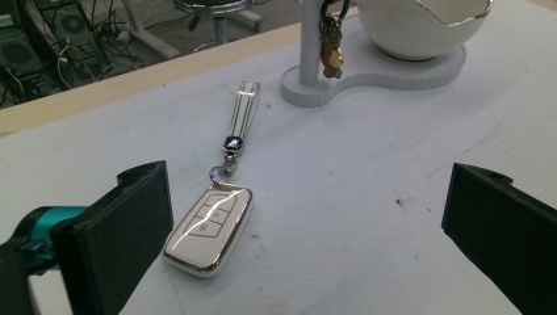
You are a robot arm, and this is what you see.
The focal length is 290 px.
How far does the small brown charm near (333, 55) sit from the car key near (210, 227)?
(A) 19 cm
(B) 38 cm
Answer: (A)
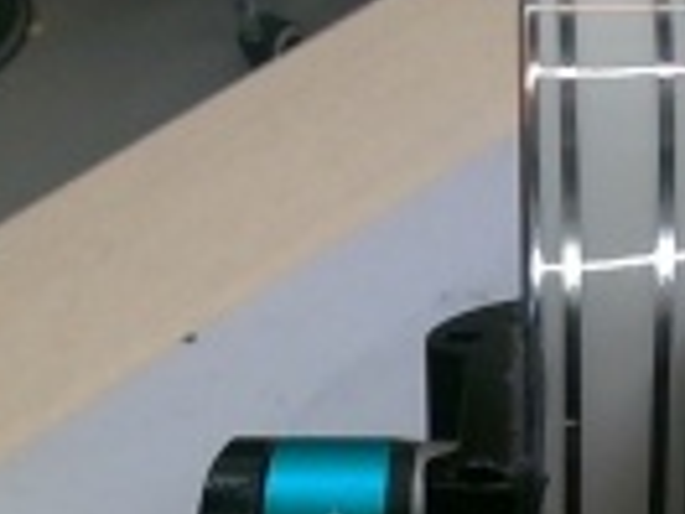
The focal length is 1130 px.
How far does the white striped bar near (609, 371) sit from the spot at (158, 90)?
(A) 68 cm
(B) 379 cm
(C) 120 cm
(D) 214 cm
Answer: (C)
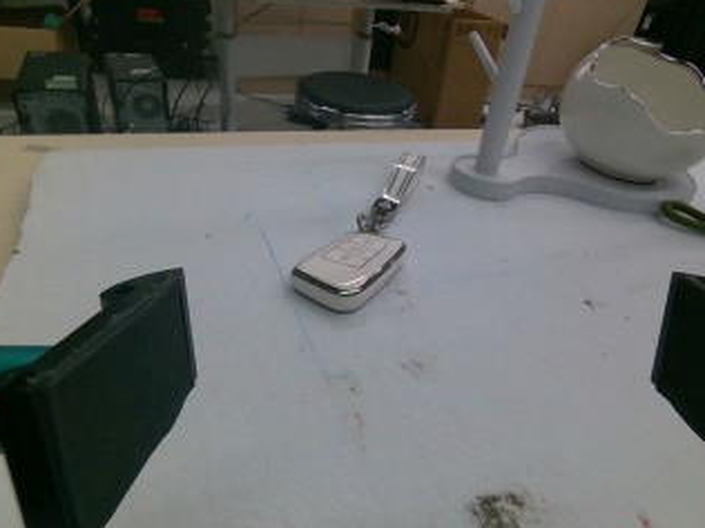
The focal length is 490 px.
How far does the car key fob near (349, 266) sit from the spot at (402, 426)?
(A) 20 cm
(B) 9 cm
Answer: (B)
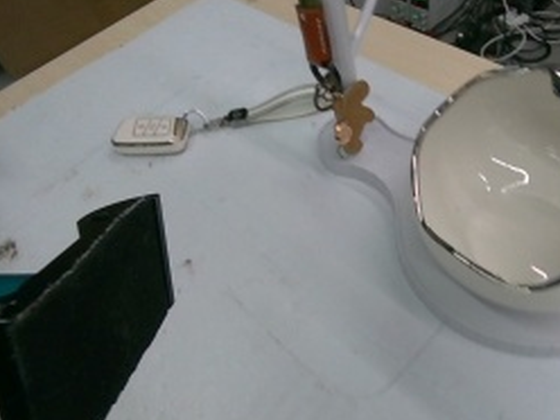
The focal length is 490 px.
How far does the spot at (321, 391) sit from the eggshell bowl near (543, 193)?
(A) 18 cm
(B) 9 cm
Answer: (A)
